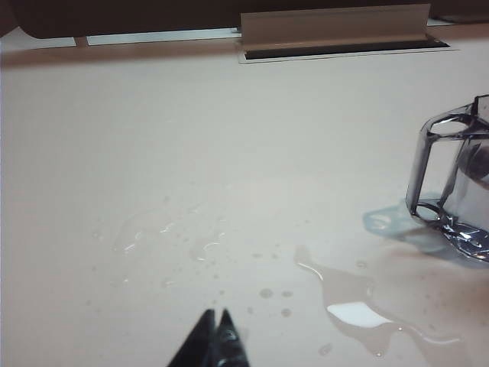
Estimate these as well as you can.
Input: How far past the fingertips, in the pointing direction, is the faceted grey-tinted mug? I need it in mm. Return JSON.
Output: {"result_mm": 156}
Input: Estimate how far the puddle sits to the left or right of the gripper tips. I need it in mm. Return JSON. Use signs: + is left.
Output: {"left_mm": -79}
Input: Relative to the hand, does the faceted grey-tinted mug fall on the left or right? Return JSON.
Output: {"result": "right"}
